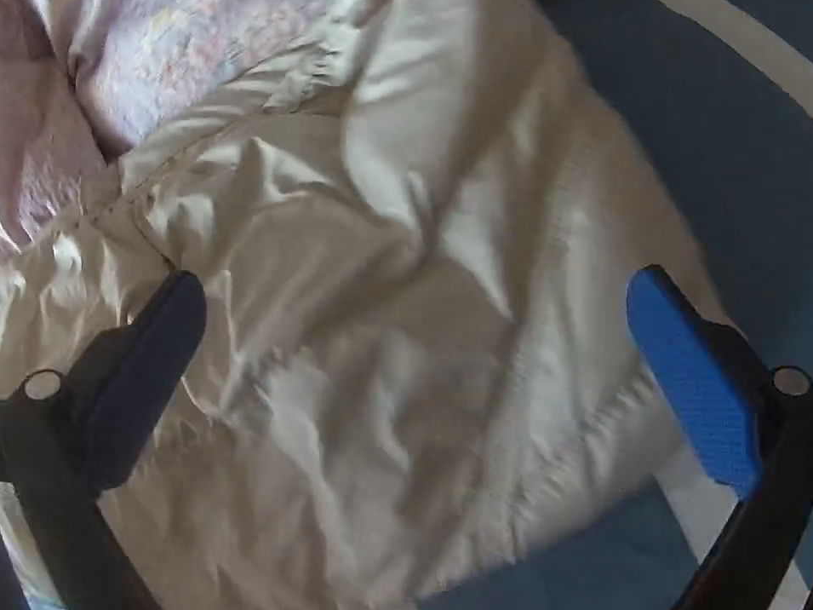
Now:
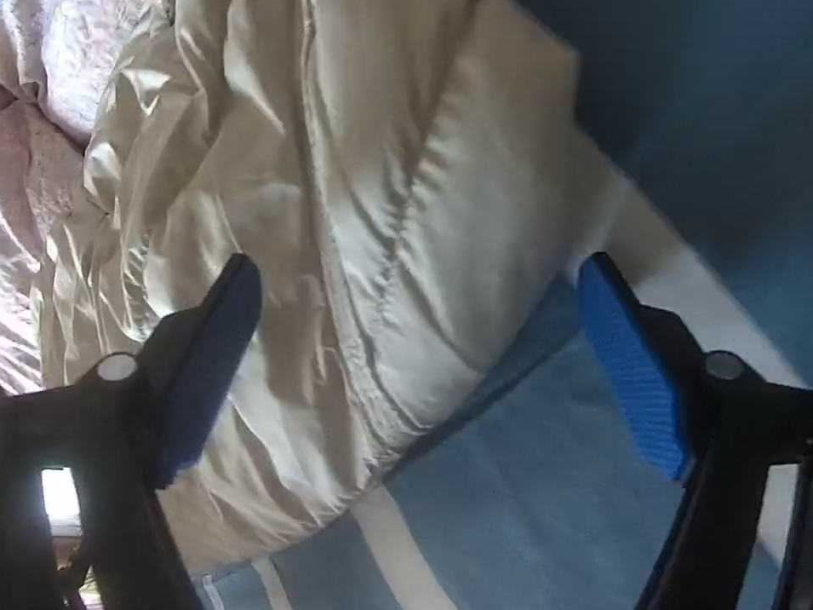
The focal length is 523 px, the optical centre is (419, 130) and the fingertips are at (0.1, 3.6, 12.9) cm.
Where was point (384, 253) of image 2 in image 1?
[578, 434]
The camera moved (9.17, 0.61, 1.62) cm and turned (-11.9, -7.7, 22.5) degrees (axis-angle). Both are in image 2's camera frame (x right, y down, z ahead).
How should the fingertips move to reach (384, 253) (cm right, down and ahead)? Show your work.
Match in image 1: (578, 434)
Lens distortion: too large to triangulate
Depth ≈ 10.5 cm
Right of the camera = (x - centre x) * depth / focal length = (384 - 419) * 10.5 / 523 = -0.7 cm
Down from the camera = (y - centre y) * depth / focal length = (253 - 130) * 10.5 / 523 = 2.5 cm
From the fingertips = (right, down, depth) - fingertips = (-0.7, 2.5, 10.5) - (0.1, 3.6, 12.9) = (-0.8, -1.1, -2.4) cm
Between the fingers? maybe
